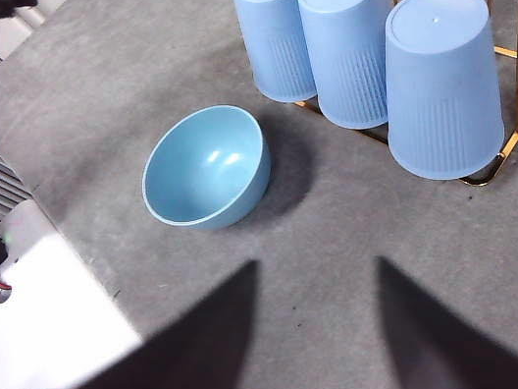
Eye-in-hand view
<question>Along the tool's pointing axis, how far past the tip is the bowl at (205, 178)?</question>
<answer>about 299 millimetres</answer>
<question>how far sideways is the bowl from the tool tip</question>
<answer>108 millimetres to the left</answer>
